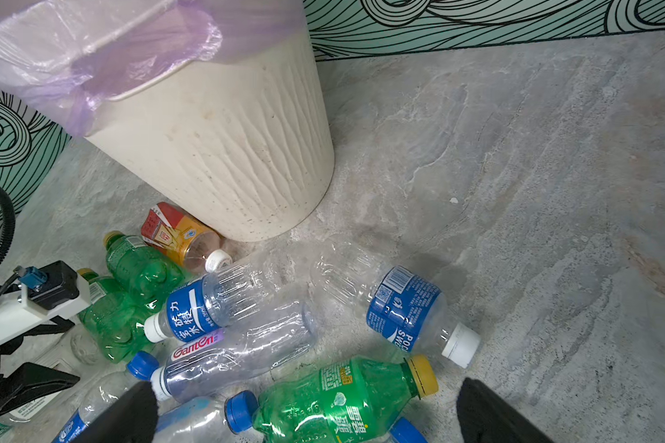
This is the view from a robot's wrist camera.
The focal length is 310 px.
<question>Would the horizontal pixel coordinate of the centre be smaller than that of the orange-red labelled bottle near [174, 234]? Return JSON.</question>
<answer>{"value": "no"}</answer>
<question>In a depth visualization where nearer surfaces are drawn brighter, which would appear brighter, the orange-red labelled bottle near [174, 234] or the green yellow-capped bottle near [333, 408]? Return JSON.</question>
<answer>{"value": "the green yellow-capped bottle"}</answer>
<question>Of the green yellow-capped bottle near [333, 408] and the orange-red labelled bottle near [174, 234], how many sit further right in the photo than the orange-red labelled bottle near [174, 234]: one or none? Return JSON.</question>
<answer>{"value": "one"}</answer>
